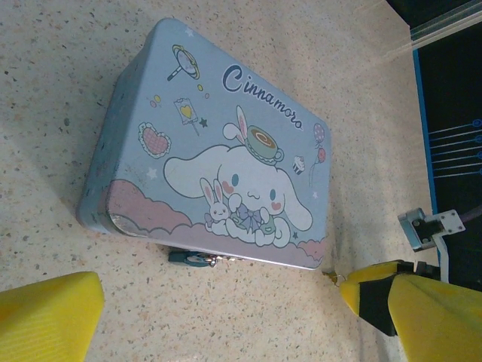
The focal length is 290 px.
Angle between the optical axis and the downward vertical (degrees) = 41
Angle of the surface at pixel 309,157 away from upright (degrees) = 89
